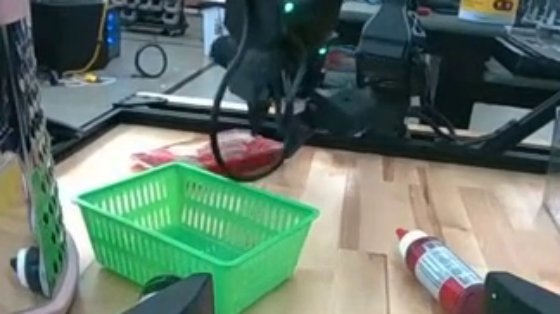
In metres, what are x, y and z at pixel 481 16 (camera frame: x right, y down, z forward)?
(0.380, -0.264, 1.057)

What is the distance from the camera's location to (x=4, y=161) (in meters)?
0.312

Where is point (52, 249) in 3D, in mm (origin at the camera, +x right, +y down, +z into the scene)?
(-141, 58, 349)

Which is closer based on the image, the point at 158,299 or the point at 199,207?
the point at 158,299

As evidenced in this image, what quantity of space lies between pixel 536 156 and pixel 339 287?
1.393 feet

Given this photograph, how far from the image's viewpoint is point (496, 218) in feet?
1.870

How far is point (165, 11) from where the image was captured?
4.841m

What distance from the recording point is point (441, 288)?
39.5 centimetres

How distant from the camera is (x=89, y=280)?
1.339 ft

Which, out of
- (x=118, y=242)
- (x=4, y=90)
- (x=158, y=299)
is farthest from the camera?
(x=118, y=242)

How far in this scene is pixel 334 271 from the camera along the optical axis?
44.7 cm

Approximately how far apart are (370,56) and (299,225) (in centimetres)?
35.3

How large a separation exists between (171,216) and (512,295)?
0.402 m

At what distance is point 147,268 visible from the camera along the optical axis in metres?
0.375

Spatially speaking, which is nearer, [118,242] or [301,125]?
[118,242]

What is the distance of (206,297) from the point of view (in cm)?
9.7

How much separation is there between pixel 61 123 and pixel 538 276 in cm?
52.3

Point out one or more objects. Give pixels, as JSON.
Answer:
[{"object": "packet", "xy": [220, 152]}]
